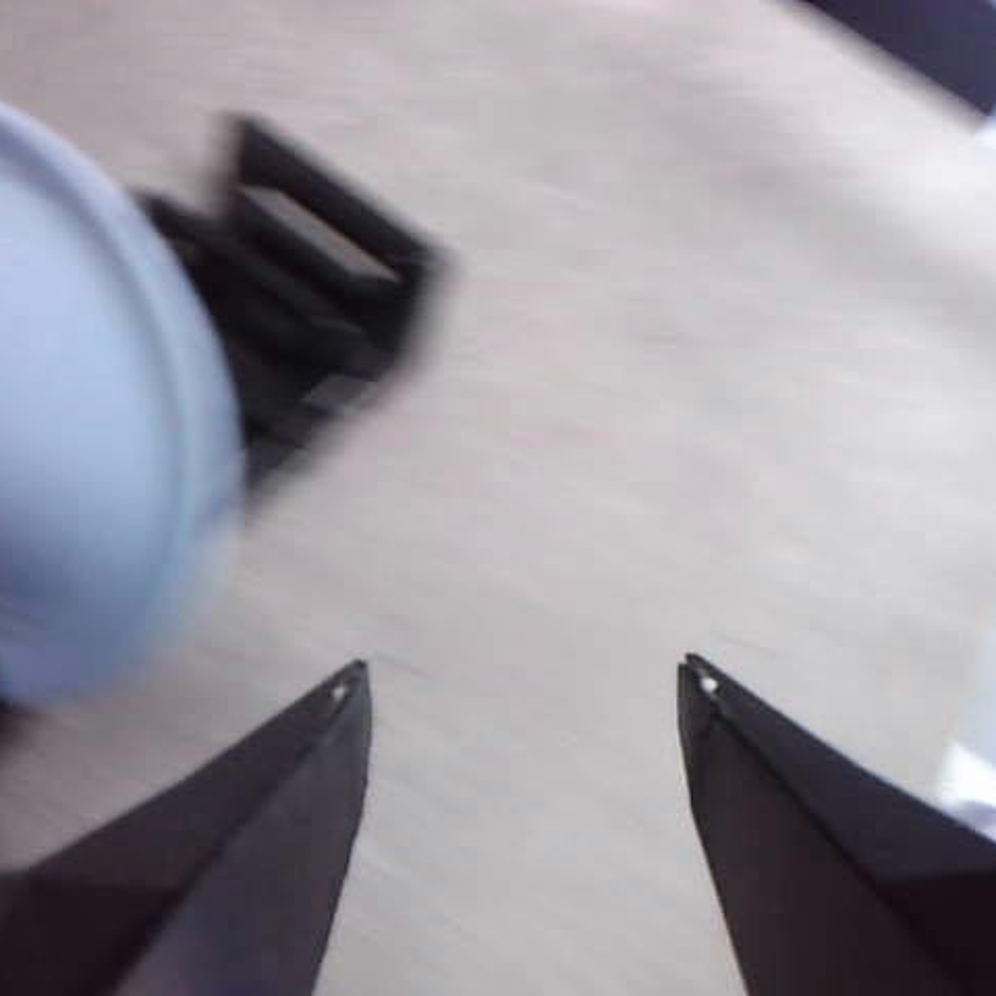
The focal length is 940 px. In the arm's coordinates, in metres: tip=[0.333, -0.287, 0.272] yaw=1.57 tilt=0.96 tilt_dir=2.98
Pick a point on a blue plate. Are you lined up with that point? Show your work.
Blue plate: at (21, 374)
Where the gripper would land, going straight down: (366, 959)
Offset right in the image ≈ -0.130 m
Offset up in the image ≈ 0.145 m
Image right, in the arm's axes = (cos(yaw), sin(yaw)) = (cos(1.57), sin(1.57)) = (0.001, 1.000)
Image up, in the arm's axes = (-sin(yaw), cos(yaw)) = (-1.000, 0.001)
Move = offset right × image right + offset up × image up = -0.130 × (0.001, 1.000) + 0.145 × (-1.000, 0.001) = (-0.145, -0.130) m
New position = tip + move = (0.333, -0.287) + (-0.145, -0.130) = (0.188, -0.417) m
Length of the move = √((-0.145)² + (-0.130)²) = 0.195 m
Lined up (within 0.02 m)? 0.195 ≥ 0.02, so no
